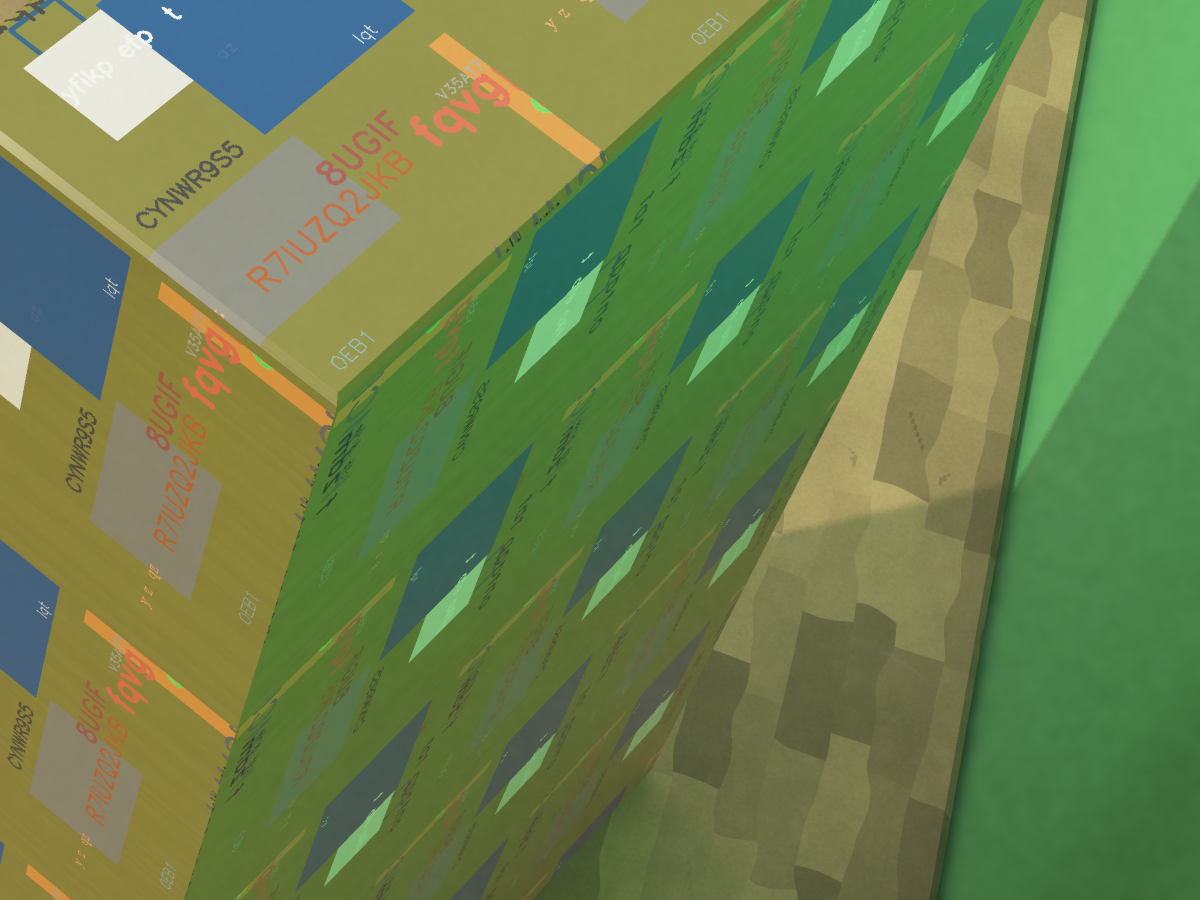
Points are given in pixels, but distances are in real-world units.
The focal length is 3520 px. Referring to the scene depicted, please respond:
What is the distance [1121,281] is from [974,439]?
6.2cm

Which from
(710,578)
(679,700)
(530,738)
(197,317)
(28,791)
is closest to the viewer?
(197,317)

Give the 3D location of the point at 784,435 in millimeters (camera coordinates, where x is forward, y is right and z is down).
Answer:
(576, 30, -2)

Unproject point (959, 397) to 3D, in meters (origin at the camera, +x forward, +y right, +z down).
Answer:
(0.780, 0.080, -0.012)

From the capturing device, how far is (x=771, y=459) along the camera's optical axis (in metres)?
0.58

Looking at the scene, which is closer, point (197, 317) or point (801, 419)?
point (197, 317)

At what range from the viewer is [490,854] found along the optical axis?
1.972ft

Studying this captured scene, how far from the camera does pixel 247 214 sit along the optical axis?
35.0 cm

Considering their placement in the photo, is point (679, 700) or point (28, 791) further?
point (679, 700)

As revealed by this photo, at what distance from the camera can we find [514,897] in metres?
0.66

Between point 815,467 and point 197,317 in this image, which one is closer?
point 197,317

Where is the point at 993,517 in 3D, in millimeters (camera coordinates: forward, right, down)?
(763, 85, 15)

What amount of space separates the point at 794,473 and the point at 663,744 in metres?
0.10

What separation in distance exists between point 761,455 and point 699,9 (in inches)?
7.74

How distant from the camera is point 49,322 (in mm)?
363

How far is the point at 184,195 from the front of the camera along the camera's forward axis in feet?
1.15

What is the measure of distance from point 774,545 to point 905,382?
0.06 metres

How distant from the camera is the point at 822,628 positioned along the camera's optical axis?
0.74 m

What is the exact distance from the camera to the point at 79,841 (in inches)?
16.97

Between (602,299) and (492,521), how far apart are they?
0.131 feet

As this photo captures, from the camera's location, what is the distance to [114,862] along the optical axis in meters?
0.43

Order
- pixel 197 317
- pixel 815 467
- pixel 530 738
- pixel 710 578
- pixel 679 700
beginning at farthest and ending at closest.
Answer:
pixel 815 467 > pixel 679 700 > pixel 710 578 > pixel 530 738 > pixel 197 317

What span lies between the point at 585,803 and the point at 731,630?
8.3cm
